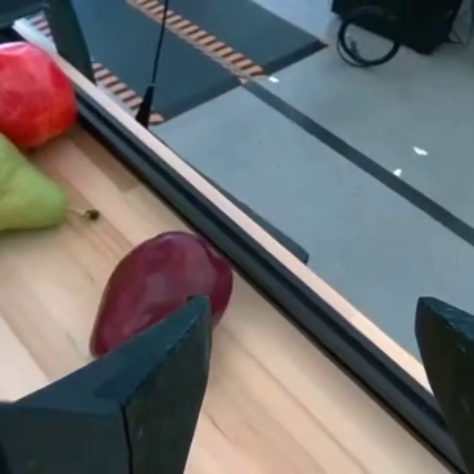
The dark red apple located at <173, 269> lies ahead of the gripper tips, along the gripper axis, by 11 centimeters.
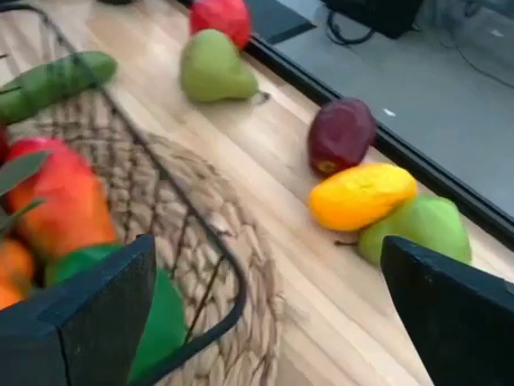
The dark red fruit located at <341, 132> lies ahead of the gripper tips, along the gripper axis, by 25 centimeters.
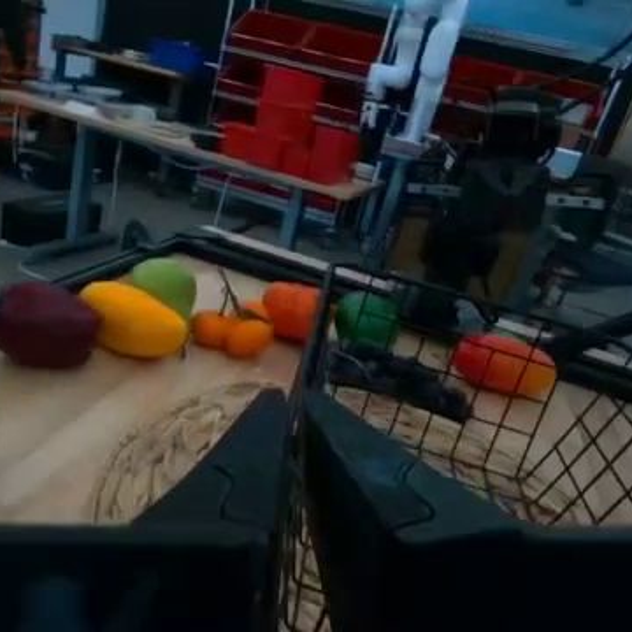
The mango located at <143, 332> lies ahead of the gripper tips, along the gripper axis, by 35 centimeters.
